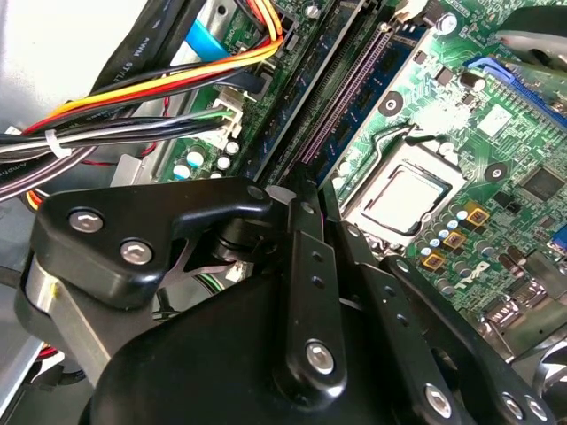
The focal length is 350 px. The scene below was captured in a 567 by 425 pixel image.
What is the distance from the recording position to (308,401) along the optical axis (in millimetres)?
62

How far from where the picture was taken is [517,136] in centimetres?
17.7

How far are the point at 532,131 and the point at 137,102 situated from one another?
0.184 meters

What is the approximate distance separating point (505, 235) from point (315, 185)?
0.137 m

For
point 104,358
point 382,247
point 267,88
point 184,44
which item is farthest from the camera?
point 382,247

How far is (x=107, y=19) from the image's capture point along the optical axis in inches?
6.02

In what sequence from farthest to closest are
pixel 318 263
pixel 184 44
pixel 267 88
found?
pixel 267 88 → pixel 184 44 → pixel 318 263

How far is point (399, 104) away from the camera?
16.3 cm

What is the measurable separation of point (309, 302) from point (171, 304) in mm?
184

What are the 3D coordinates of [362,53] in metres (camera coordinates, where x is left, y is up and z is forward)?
(-0.033, 0.065, 0.145)

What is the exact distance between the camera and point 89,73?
164 millimetres

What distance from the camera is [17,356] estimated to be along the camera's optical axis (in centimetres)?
11.4

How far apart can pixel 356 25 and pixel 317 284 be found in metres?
0.107

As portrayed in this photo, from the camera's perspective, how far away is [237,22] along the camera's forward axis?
14.2cm

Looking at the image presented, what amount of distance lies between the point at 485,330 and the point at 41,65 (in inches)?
12.35

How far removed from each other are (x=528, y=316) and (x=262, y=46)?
0.790 ft

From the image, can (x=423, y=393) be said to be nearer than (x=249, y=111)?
Yes

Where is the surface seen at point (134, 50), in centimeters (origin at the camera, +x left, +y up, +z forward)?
(4.2, 4.5, 9.8)

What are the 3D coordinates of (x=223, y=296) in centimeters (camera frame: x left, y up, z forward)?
(1.4, -2.0, 8.1)

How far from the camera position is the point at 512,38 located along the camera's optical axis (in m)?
0.122

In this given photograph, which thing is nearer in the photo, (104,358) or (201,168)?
(104,358)

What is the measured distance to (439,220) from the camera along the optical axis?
197 mm

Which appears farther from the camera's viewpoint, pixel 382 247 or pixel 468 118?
pixel 382 247
